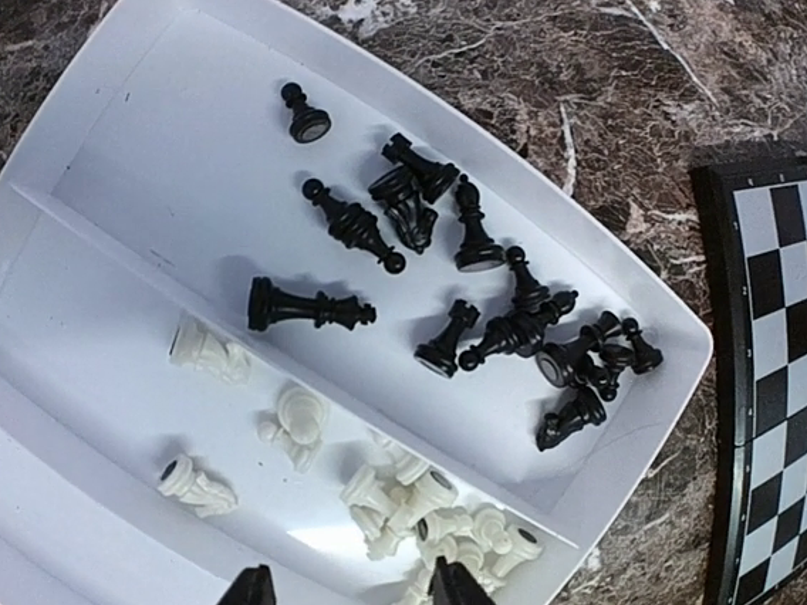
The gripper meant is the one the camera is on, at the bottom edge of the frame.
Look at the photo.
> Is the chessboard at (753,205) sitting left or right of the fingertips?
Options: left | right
right
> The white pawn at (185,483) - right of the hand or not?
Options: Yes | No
No
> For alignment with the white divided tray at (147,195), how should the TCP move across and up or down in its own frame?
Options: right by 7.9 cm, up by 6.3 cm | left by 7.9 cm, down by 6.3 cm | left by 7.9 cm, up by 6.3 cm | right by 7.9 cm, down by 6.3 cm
left by 7.9 cm, up by 6.3 cm
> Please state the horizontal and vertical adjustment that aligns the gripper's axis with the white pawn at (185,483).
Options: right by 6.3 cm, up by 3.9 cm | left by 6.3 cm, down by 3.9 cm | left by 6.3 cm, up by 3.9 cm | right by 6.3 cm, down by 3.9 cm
left by 6.3 cm, down by 3.9 cm
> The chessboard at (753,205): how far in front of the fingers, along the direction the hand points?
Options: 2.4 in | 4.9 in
4.9 in
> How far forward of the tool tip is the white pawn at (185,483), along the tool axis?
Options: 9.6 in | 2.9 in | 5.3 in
2.9 in
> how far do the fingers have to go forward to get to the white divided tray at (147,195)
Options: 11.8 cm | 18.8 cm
11.8 cm
